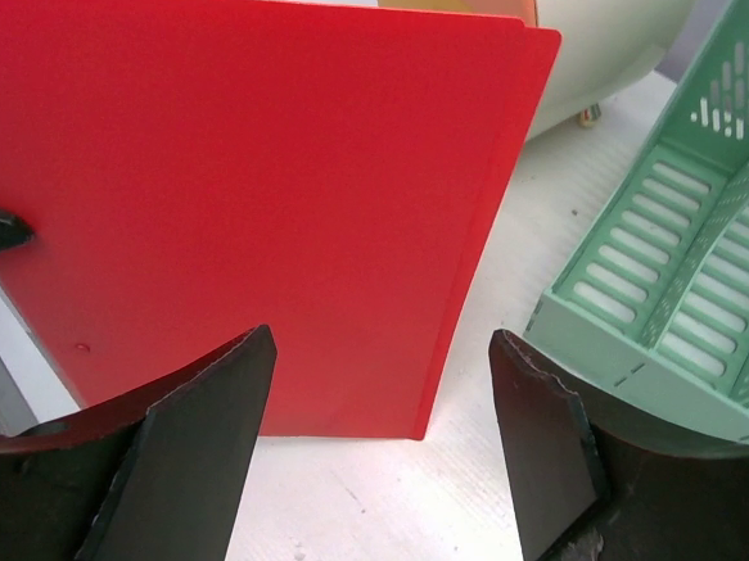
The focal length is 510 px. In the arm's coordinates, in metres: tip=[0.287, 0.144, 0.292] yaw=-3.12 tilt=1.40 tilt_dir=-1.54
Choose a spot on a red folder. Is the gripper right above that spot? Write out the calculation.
Red folder: pixel (224, 166)
Going straight down, the gripper lands at: (405, 476)
Error right in the picture ≈ -0.067 m
Error up in the picture ≈ 0.080 m
Picture right, in the arm's axes = (cos(yaw), sin(yaw)) = (cos(-3.12), sin(-3.12)) = (-1.000, -0.022)
Picture up, in the arm's axes = (-sin(yaw), cos(yaw)) = (0.022, -1.000)
Move = error right × picture right + error up × picture up = -0.067 × (-1.000, -0.022) + 0.080 × (0.022, -1.000) = (0.069, -0.079) m
New position = tip + move = (0.287, 0.144) + (0.069, -0.079) = (0.356, 0.065) m
Distance to move = √(0.069² + (-0.079)²) = 0.105 m
Lined up (within 0.02 m)? 0.105 ≥ 0.02, so no
